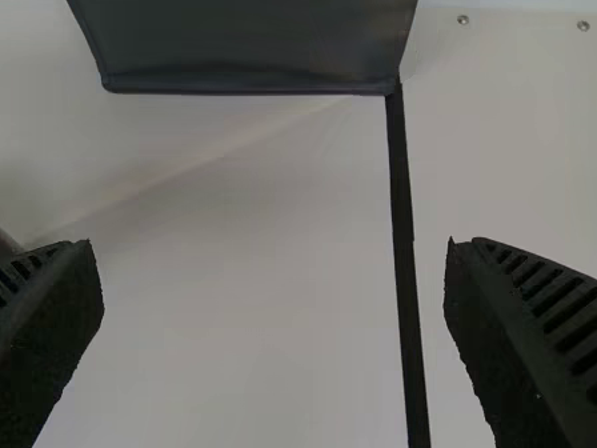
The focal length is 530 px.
The depth of the spot at pixel [369, 334] is 43 cm.
The spot at pixel [460, 95] sits 54 cm from the camera.
Seen from the camera, the spot at pixel [53, 138] lies at a depth of 50 cm.
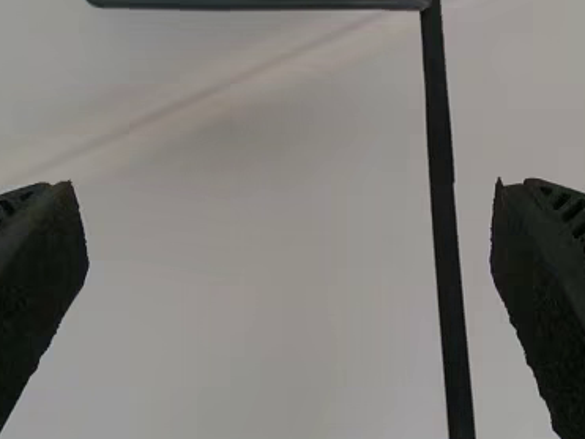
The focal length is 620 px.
The depth of the spot at pixel [142, 392] is 42 cm.
The spot at pixel [171, 338] sits 43 cm from the camera.
Seen from the camera, the spot at pixel [221, 60] lies at a depth of 50 cm.
